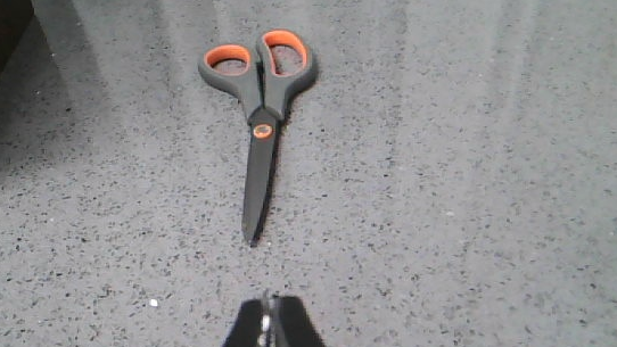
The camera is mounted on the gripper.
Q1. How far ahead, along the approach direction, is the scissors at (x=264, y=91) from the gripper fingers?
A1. 25.3 cm more.

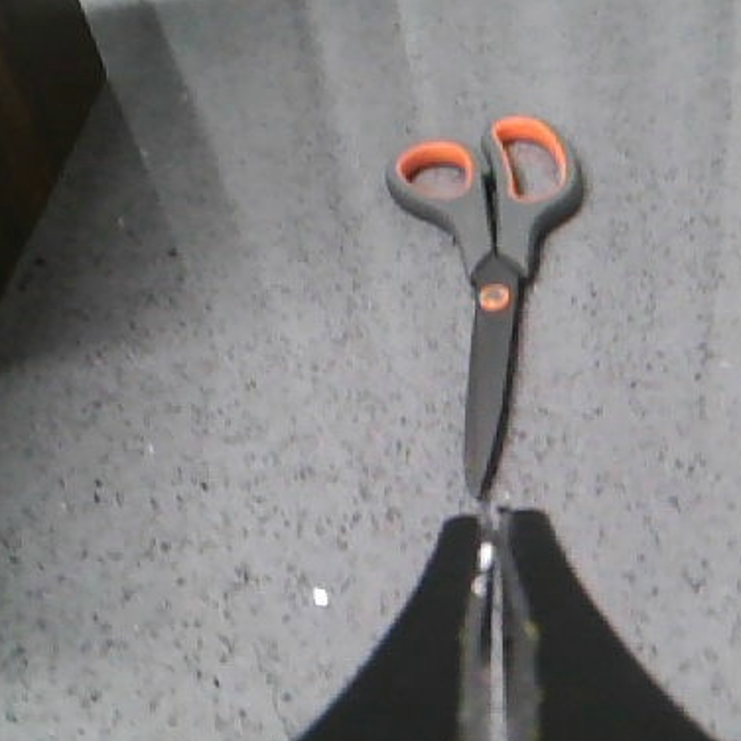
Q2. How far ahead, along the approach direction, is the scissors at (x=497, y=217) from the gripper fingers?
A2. 26.4 cm more.

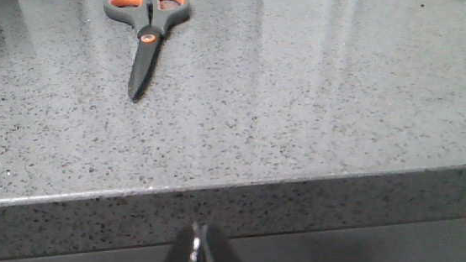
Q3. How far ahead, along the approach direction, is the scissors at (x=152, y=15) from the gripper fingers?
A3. 28.2 cm more.

